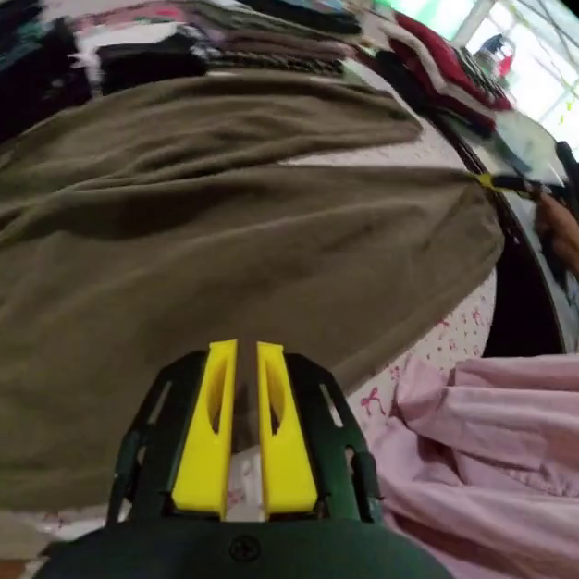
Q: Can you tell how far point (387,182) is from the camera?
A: 44.1 cm
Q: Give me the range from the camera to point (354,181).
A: 40.9 cm
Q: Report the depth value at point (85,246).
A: 23.0 cm
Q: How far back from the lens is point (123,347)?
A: 21.4 cm
